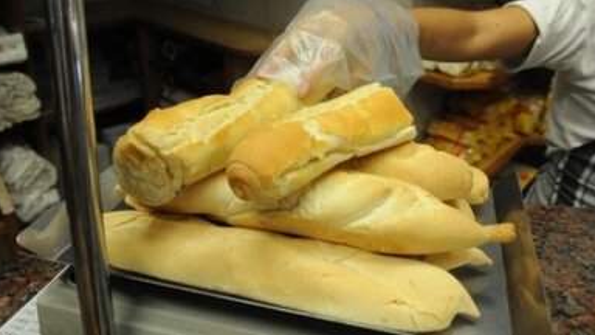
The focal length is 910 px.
Question: How long is the crusty bread loaf at (350,213) at its longest point? Measure in millimetres.
Answer: 370

Question: Which of these is closer to the viewer: the person in white shirt at (521,39) or the crusty bread loaf at (350,213)?
Answer: crusty bread loaf

Question: Is the crusty bread loaf at (350,213) small enough across to fit a 31 mm opening? Return a boolean.
Answer: false

